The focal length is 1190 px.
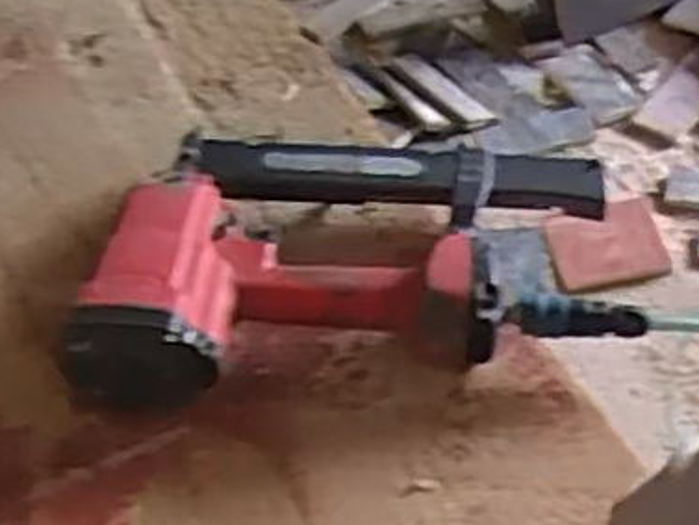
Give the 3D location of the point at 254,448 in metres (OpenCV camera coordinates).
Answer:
(-0.057, 0.111, 0.714)

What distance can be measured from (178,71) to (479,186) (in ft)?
0.971

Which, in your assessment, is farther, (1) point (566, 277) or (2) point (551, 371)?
(1) point (566, 277)

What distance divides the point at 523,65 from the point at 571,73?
84 millimetres

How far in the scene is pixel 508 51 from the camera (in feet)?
6.944

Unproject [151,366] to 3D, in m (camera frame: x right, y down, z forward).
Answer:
(-0.115, 0.060, 0.690)

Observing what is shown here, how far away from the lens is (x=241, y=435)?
2.369 ft

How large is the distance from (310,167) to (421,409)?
19.0 cm

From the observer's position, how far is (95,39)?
3.200 ft

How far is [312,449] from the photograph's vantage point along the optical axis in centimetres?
71.1

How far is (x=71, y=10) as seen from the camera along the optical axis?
98.8 centimetres

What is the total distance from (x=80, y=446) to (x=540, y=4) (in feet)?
5.594

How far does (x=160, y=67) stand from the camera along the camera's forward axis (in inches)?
37.79

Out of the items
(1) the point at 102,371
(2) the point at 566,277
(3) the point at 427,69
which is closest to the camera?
(1) the point at 102,371

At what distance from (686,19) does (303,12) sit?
667 millimetres

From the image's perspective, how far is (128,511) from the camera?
68.5 cm

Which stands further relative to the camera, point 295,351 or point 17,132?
point 17,132

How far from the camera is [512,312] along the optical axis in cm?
72.1

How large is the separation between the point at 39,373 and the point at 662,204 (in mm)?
1211

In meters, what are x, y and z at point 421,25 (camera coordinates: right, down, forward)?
(0.128, -0.419, 2.100)

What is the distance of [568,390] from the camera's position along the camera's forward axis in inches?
28.74

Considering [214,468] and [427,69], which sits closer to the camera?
[214,468]

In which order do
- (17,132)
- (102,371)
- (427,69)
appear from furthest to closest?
1. (427,69)
2. (17,132)
3. (102,371)
